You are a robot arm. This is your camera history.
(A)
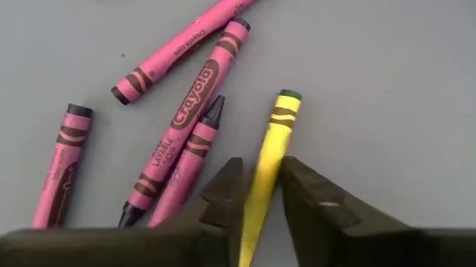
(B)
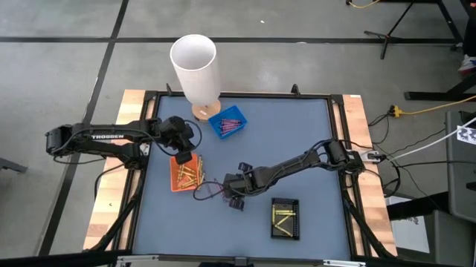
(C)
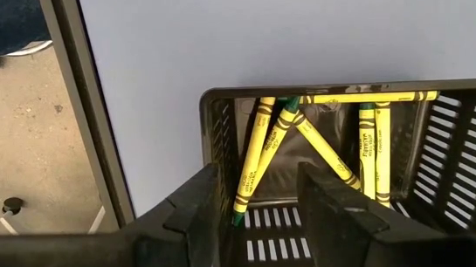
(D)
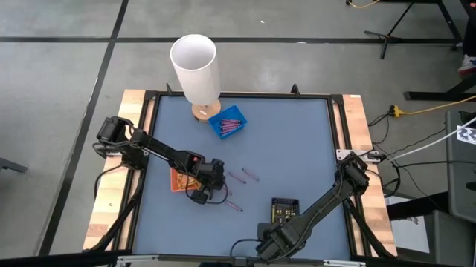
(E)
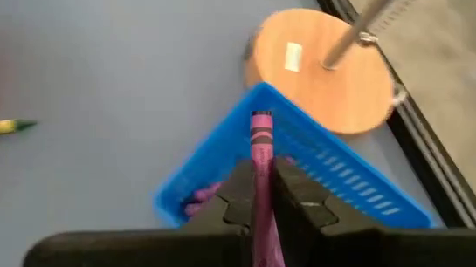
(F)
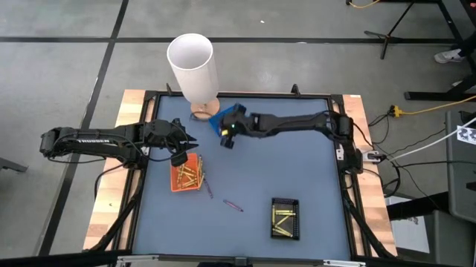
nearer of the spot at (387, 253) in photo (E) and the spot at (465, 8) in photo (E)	The spot at (387, 253) in photo (E).
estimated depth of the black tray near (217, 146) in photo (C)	15 centimeters.
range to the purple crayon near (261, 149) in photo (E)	10 centimeters.
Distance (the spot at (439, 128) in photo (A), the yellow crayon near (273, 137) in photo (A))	7 centimeters.
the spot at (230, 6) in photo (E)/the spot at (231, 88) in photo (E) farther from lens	The spot at (230, 6) in photo (E).
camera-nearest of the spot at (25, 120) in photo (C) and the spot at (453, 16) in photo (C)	The spot at (453, 16) in photo (C).
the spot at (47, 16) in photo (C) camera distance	15 centimeters.
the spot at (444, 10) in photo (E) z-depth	214 centimeters.
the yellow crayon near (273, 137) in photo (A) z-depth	10 centimeters.
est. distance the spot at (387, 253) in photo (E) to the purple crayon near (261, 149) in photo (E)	6 centimeters.
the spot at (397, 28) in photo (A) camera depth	12 centimeters.
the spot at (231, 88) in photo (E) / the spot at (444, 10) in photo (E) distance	262 centimeters.
